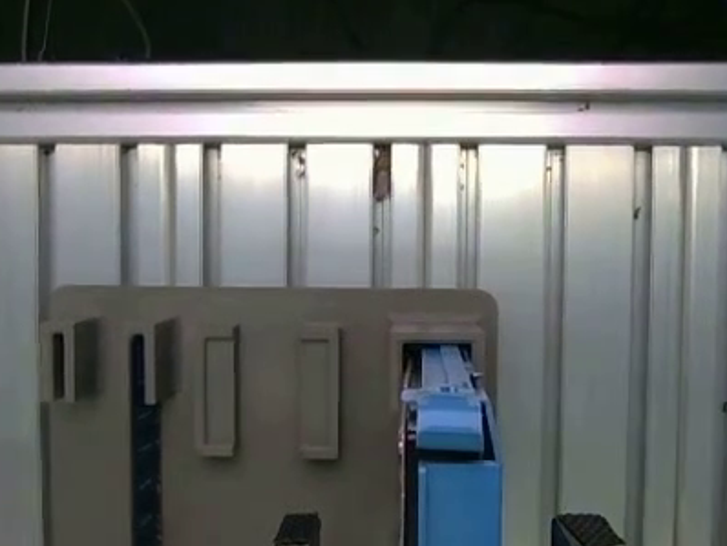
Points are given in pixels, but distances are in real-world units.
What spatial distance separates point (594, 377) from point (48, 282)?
0.261 m

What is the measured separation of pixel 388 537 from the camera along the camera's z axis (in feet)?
1.084

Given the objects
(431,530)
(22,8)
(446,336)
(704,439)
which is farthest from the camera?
(22,8)

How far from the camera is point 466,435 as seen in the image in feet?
0.571

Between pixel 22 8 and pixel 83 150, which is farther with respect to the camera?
pixel 22 8

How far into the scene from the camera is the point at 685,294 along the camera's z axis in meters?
0.326

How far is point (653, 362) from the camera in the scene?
328mm

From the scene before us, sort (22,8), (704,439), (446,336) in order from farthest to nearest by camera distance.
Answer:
(22,8) → (704,439) → (446,336)

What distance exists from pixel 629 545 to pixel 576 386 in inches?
3.08

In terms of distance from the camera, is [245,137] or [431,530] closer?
[431,530]

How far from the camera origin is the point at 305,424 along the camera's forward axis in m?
0.325

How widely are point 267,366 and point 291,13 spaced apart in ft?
3.049

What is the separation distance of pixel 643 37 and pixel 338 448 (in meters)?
0.994

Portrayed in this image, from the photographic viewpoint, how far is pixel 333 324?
324mm

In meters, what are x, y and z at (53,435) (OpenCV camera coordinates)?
(-0.144, 0.076, 0.344)

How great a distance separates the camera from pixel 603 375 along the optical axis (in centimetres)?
33.0

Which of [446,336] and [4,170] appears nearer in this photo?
[446,336]

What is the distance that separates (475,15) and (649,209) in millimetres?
872

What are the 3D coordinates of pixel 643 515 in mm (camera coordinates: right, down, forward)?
(130, 112, 330)

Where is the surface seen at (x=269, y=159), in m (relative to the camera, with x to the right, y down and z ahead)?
(-0.043, -0.052, 0.337)

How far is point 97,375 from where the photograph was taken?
339 mm

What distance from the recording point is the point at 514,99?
329mm

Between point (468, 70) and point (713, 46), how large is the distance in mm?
941
